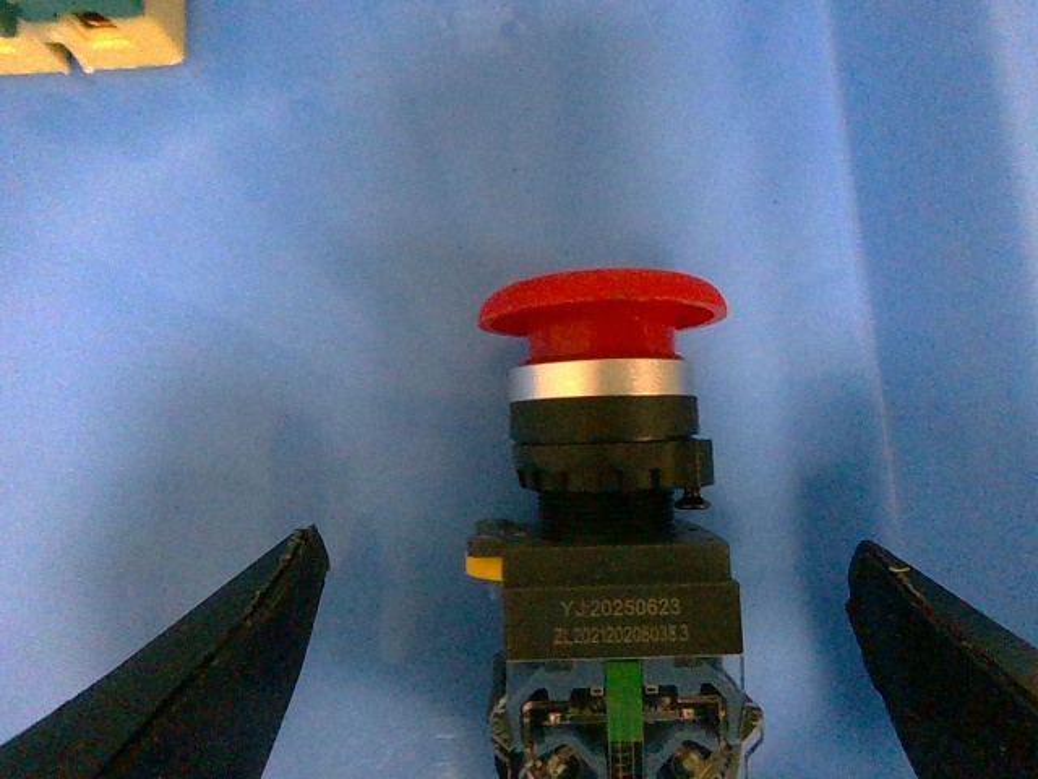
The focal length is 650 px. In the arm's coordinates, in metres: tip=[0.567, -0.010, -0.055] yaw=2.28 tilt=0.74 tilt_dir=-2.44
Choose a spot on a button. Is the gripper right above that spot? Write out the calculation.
Button: pixel (605, 469)
Spot straight below the gripper: (575, 535)
Error right in the image ~ 0.003 m
Error up in the image ~ 0.008 m
Image right, in the arm's axes = (cos(yaw), sin(yaw)) = (cos(2.28), sin(2.28)) = (-0.651, 0.759)
Image up, in the arm's axes = (-sin(yaw), cos(yaw)) = (-0.759, -0.651)
Move = error right * image right + error up * image up = 0.003 * (-0.651, 0.759) + 0.008 * (-0.759, -0.651) = (-0.008, -0.003) m
New position = tip + move = (0.567, -0.010) + (-0.008, -0.003) = (0.559, -0.013) m
Distance to move = sqrt((-0.008)**2 + (-0.003)**2) = 0.009 m
Lined up (within 0.02 m)? 0.009 < 0.02, so yes
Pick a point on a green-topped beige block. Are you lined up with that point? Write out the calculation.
Green-topped beige block: pixel (91, 33)
Spot straight below the gripper: (575, 535)
Error right in the image ~ -0.088 m
Error up in the image ~ 0.088 m
Image right, in the arm's axes = (cos(yaw), sin(yaw)) = (cos(2.28), sin(2.28)) = (-0.651, 0.759)
Image up, in the arm's axes = (-sin(yaw), cos(yaw)) = (-0.759, -0.651)
Move = error right * image right + error up * image up = -0.088 * (-0.651, 0.759) + 0.088 * (-0.759, -0.651) = (-0.010, -0.124) m
New position = tip + move = (0.567, -0.010) + (-0.010, -0.124) = (0.557, -0.134) m
Distance to move = sqrt((-0.010)**2 + (-0.124)**2) = 0.124 m
Lined up (within 0.02 m)? 0.124 >= 0.02, so no
